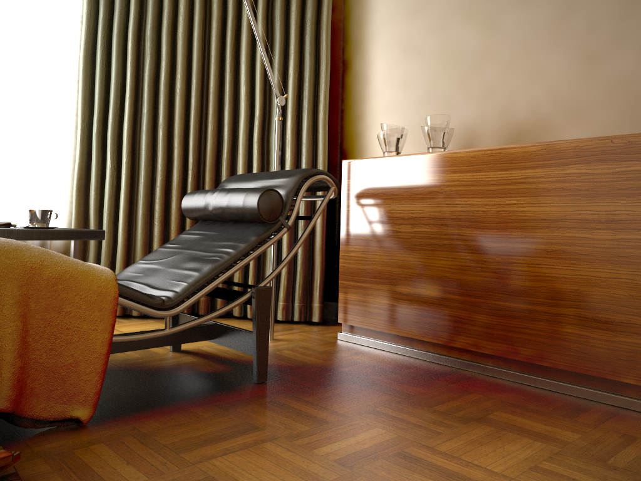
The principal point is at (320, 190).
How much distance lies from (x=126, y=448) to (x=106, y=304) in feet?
1.32

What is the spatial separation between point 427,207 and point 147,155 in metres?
1.71

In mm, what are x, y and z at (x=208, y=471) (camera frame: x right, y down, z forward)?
(-255, 640, 1260)

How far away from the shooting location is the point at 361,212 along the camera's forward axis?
8.79 ft

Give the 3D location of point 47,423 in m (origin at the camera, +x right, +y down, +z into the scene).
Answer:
(-0.73, 0.63, 1.49)

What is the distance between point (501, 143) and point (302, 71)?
1.30 m

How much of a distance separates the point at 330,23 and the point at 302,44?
0.68ft

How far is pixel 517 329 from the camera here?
2070 mm

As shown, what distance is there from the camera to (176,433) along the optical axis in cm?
148

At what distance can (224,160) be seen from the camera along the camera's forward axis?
3286 mm

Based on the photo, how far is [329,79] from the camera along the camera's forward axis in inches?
129

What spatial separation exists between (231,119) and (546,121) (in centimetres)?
175

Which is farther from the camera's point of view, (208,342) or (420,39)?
(420,39)

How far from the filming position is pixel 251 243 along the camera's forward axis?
2.00 m

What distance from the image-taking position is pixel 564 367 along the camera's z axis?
76.2 inches

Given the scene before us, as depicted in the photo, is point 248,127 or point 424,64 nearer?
point 424,64

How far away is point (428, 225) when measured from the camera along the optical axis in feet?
7.85

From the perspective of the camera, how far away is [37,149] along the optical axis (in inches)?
125

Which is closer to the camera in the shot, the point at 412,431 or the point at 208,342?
the point at 412,431

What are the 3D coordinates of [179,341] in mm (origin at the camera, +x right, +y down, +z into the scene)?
(-535, 571, 2095)

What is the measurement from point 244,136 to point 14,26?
4.72 ft

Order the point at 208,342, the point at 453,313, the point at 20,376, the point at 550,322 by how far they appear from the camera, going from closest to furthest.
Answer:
the point at 20,376 → the point at 550,322 → the point at 453,313 → the point at 208,342

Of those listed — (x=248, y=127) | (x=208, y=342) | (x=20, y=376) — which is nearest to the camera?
(x=20, y=376)
